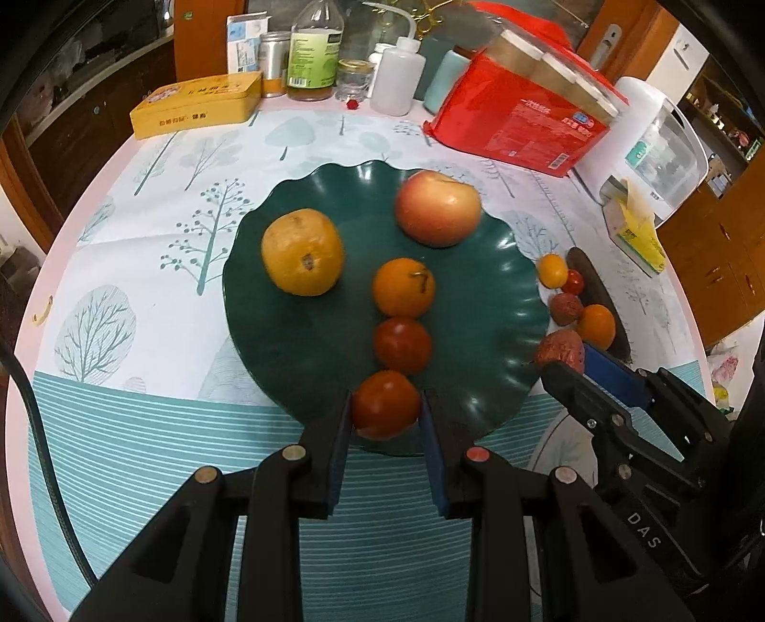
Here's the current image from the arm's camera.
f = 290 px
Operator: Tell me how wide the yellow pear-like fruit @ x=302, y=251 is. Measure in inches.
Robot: 1.9 inches
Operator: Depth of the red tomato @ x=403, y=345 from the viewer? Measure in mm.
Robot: 168 millimeters
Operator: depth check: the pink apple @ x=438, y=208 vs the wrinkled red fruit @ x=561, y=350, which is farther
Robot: the pink apple
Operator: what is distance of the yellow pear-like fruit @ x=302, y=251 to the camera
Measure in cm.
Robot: 16.0 centimeters
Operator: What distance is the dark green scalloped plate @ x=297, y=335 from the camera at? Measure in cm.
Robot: 17.9 centimeters
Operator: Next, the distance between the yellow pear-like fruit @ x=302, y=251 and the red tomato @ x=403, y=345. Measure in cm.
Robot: 7.9 centimeters
